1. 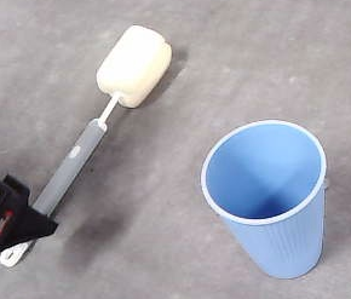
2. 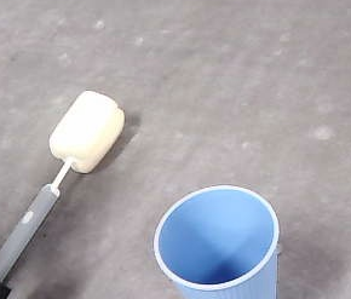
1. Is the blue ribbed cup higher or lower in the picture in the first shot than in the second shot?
higher
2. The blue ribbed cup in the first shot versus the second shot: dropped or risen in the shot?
risen
